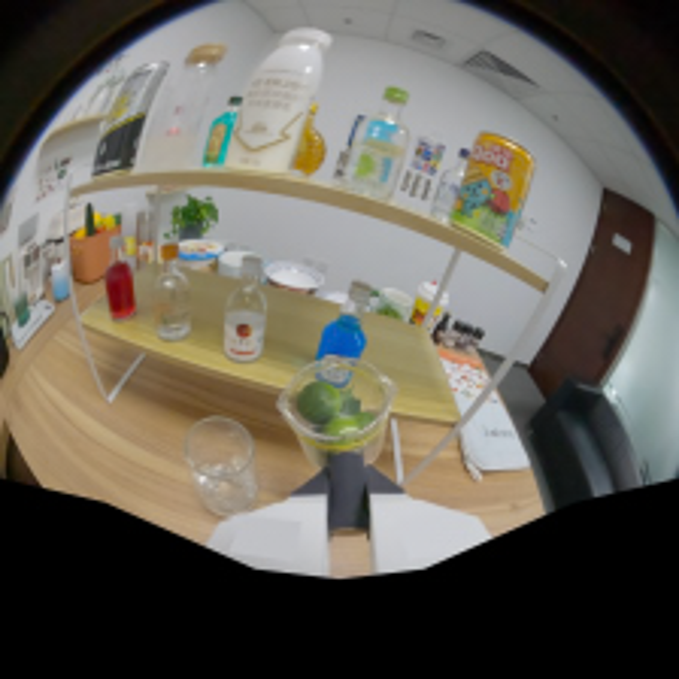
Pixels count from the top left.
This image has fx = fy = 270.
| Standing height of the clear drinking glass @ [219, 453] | 5.3 in |
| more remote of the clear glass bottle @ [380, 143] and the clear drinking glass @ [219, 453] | the clear drinking glass |
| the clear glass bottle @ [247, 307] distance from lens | 8.3 in |
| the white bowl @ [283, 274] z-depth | 25.8 in |
